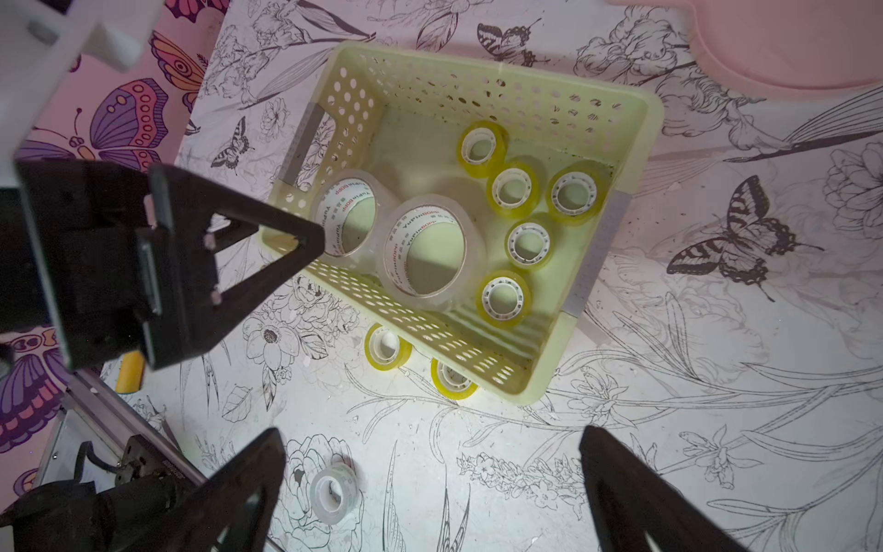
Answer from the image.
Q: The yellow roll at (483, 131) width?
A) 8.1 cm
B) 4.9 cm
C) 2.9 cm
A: B
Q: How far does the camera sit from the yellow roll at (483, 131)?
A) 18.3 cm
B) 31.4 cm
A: B
